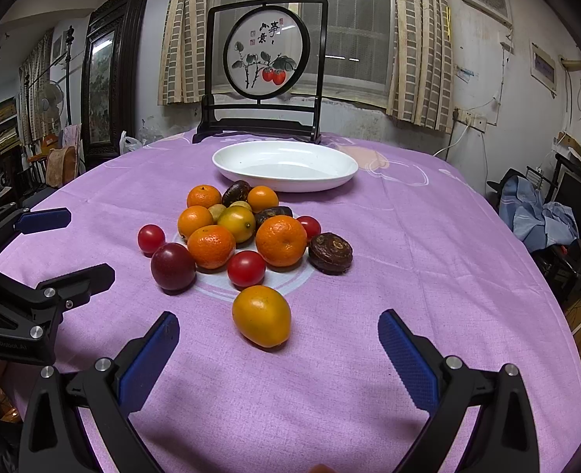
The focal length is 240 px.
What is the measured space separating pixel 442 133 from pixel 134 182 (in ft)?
4.349

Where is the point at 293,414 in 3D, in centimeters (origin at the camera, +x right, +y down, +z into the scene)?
(0.3, 9.8, 10.7)

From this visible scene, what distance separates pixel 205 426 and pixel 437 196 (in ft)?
1.556

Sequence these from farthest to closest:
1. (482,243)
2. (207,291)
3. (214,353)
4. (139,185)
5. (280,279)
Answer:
(139,185)
(482,243)
(280,279)
(207,291)
(214,353)

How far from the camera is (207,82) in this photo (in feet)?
1.930

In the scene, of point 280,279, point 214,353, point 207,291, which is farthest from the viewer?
point 280,279

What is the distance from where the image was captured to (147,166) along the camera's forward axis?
16.70 inches

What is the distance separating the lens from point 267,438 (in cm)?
9.2

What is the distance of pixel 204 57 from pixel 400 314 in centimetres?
143.2

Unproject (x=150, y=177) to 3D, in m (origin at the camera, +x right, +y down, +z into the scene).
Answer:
(-0.255, -0.111, 0.379)

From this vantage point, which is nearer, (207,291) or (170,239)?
(207,291)

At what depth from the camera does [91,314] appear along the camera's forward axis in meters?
0.137

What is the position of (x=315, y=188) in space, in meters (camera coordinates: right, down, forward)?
(0.034, -0.066, 0.322)

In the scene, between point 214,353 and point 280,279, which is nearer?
point 214,353

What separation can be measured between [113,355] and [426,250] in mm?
314

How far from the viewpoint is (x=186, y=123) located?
1299mm

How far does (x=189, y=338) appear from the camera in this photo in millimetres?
141

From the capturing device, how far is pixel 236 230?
0.725 ft

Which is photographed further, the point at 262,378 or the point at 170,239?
the point at 170,239

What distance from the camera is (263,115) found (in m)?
1.201

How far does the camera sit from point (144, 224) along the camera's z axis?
257mm

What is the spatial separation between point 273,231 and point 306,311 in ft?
0.232

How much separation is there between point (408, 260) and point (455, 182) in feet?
1.306
